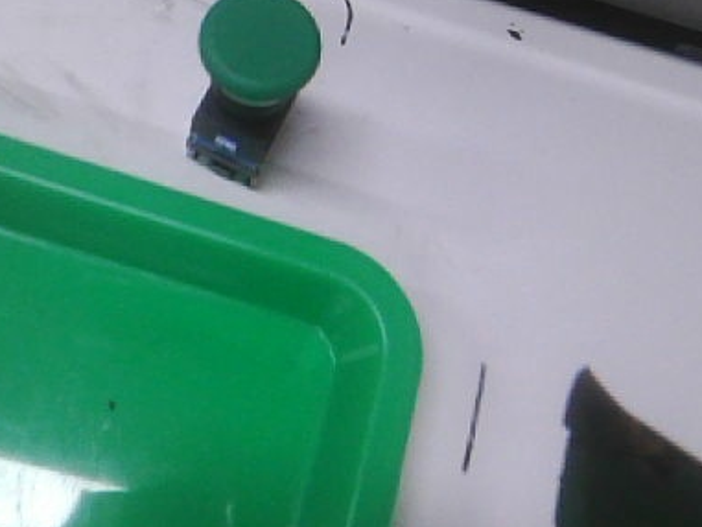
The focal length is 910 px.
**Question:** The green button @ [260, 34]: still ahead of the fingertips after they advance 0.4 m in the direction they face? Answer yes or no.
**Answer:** no

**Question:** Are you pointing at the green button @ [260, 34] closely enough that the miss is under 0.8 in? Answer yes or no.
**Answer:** no

